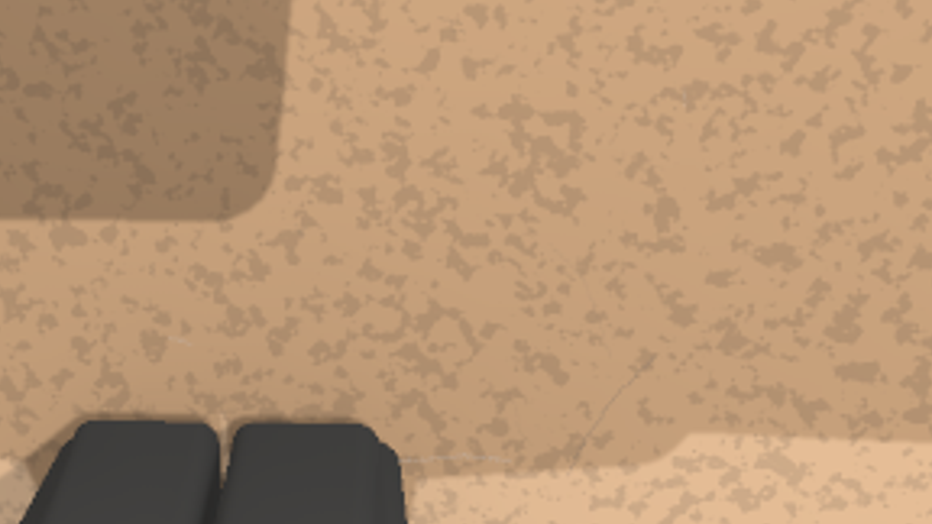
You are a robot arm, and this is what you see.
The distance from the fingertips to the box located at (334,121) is 3.0cm.
